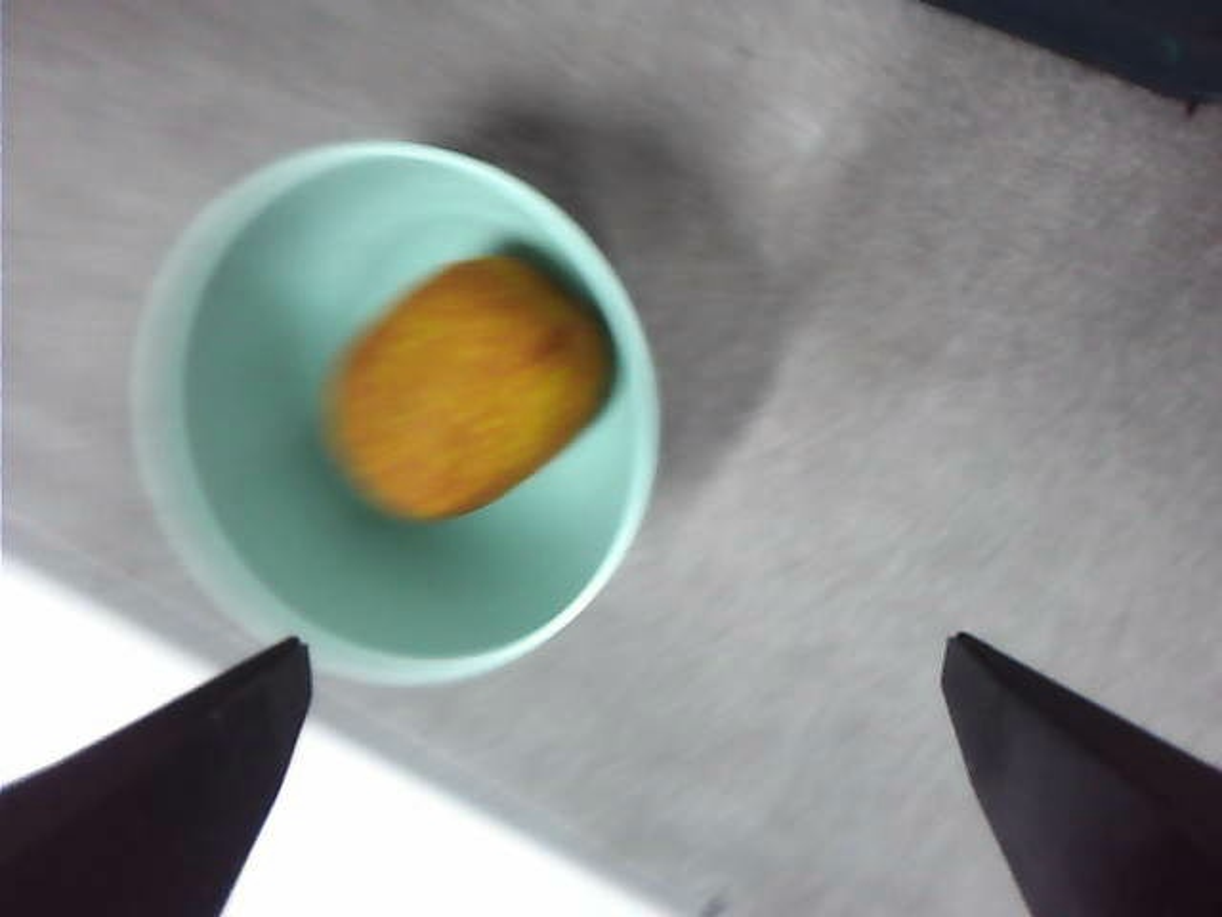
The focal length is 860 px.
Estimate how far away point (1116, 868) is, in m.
0.09
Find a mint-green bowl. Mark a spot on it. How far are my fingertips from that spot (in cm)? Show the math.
Where the fingertips would meet: at (633, 663), depth ≈ 12.3 cm
Mint-green bowl: at (298, 253), depth ≈ 21.2 cm
Forward = object depth - fingertip depth = 21.2 - 12.3 = 8.9 cm
Right of the fingertips ≈ -8.1 cm
Down from the fingertips ≈ -8.0 cm
Straight-line distance = √(forward² + right² + down²) = √(8.9² + (-8.1)² + (-8.0)²) = 14.5 cm
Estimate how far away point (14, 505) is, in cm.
28.9
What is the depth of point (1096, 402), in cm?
21.3
